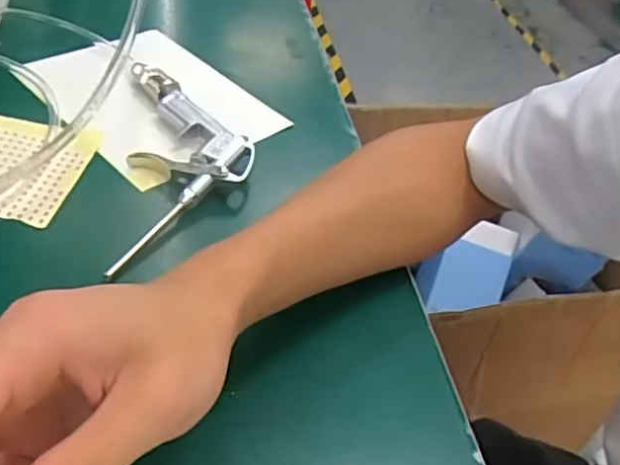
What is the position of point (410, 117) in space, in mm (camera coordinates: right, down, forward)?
(160, -185, 1025)

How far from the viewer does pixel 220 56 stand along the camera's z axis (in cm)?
69.7

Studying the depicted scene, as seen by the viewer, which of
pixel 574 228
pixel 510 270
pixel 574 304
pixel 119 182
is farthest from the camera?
pixel 510 270

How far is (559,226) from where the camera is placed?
0.379 meters

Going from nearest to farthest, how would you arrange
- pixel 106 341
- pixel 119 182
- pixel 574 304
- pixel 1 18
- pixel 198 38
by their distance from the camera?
pixel 106 341 < pixel 119 182 < pixel 1 18 < pixel 198 38 < pixel 574 304

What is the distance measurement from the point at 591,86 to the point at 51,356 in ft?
1.004

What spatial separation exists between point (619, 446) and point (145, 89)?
41.4 cm

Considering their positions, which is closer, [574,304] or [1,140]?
[1,140]

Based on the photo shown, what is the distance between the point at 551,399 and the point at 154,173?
0.708 meters

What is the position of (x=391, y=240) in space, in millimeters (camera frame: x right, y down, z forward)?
(47, 4, 372)

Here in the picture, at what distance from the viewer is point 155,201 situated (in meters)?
0.429

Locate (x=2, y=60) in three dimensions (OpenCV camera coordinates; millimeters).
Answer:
(-251, -140, 499)

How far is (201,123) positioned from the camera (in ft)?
1.511

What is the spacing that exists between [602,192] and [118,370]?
10.80 inches

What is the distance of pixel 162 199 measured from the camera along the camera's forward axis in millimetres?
432

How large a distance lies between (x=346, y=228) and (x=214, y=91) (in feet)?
1.355

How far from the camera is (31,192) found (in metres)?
0.405

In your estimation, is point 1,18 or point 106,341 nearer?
point 106,341

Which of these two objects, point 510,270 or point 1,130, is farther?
point 510,270

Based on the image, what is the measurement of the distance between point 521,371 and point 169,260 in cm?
61.5

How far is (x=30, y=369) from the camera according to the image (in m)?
0.184

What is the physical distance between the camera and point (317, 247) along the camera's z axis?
1.053 ft

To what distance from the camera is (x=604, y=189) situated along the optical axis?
0.352 metres
